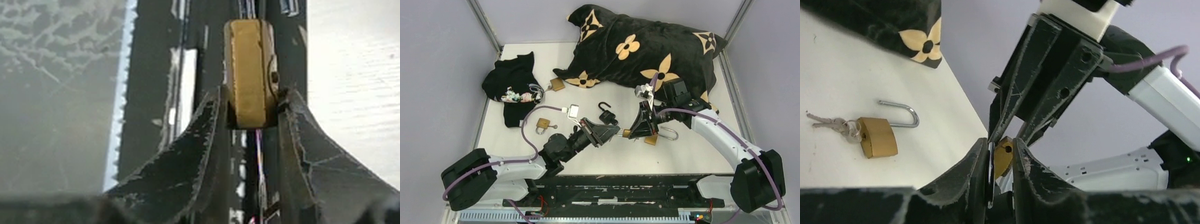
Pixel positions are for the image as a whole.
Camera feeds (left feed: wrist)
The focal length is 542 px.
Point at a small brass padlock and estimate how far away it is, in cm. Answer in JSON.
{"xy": [249, 66], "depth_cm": 12.7}
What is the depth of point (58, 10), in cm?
51.7
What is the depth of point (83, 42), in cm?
48.3
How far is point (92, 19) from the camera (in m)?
0.486
